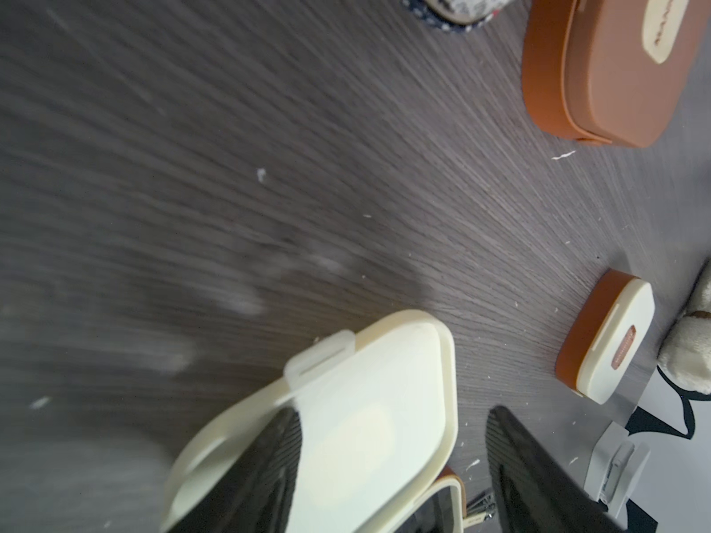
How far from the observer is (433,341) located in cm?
12.7

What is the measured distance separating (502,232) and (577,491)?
11.0 centimetres

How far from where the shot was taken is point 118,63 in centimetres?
6.5

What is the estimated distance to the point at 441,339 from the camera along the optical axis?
0.425 ft

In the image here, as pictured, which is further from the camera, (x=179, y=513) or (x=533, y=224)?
(x=533, y=224)

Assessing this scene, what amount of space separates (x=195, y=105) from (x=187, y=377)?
0.07 meters

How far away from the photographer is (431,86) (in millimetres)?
99

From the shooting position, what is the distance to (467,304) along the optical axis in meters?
0.15

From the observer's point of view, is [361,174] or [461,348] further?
[461,348]

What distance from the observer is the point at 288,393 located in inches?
3.78

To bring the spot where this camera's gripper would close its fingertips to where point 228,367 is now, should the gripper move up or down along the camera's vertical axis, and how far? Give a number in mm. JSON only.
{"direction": "up", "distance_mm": 18}

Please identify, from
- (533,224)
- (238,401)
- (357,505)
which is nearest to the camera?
(238,401)

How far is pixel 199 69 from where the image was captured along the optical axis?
71mm

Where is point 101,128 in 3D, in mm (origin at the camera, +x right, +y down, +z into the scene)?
(-52, -27, 67)

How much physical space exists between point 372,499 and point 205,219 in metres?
0.13

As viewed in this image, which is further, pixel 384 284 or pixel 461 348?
pixel 461 348

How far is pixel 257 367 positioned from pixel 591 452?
599 millimetres

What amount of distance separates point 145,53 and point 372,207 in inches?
2.62

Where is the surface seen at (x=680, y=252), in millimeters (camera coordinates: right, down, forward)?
(449, -18, 363)

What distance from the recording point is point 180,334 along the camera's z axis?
8.9 cm

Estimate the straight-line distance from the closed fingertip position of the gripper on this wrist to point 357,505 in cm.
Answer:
6.0

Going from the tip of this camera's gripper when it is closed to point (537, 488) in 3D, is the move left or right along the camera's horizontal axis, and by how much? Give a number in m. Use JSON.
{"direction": "right", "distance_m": 0.029}

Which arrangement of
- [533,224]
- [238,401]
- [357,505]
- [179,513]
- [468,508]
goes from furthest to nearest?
[468,508] > [533,224] > [357,505] > [238,401] > [179,513]

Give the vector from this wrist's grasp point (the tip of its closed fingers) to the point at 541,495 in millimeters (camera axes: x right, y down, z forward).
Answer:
(29, -2, -35)

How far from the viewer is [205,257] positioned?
0.09 meters

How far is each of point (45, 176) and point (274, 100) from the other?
0.161 feet

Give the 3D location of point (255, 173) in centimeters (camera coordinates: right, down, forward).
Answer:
(-2.6, -2.4, 8.3)
